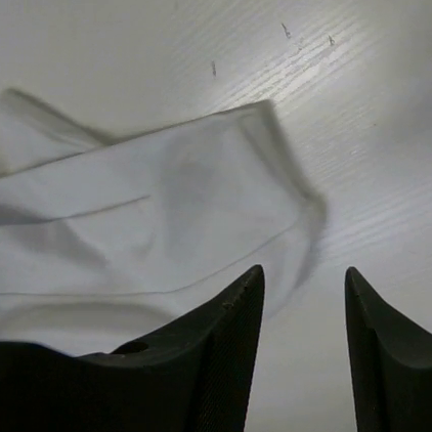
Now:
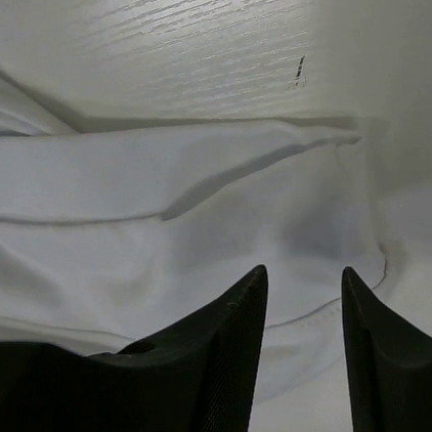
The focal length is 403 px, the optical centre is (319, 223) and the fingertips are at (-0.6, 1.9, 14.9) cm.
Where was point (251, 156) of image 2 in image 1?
[206, 142]
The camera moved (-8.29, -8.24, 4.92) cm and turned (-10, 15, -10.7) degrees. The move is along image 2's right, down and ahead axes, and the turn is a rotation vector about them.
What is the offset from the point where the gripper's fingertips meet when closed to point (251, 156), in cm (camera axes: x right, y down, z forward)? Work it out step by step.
In image 1: (206, 142)
Lens distortion: small
With the camera's turn undone = (206, 142) rotated by (10, -15, 10.7) degrees = (97, 16)
Parallax in x = 97 − 251 = -154 px
Pixels from centre = 97 − 319 = -222 px
Depth = (focal length × move right − pixels from centre × move ahead) / parallax = (403 × (-8.29) − (-222) × 4.92) / (-154) = (-3340.87 − (-1092.24)) / (-154) = -2248.63 / (-154) = 14.6 cm
Right of the camera = (x − centre x) × depth / focal length = (251 − 319) × 14.6 / 403 = -2.5 cm
Down from the camera = (y − centre y) × depth / focal length = (156 − 223) × 14.6 / 403 = -2.4 cm
Offset = (right, down, depth) − fingertips = (-2.5, -2.4, 14.6) − (-0.6, 1.9, 14.9) = (-1.9, -4.3, -0.3) cm
Between the fingers? no
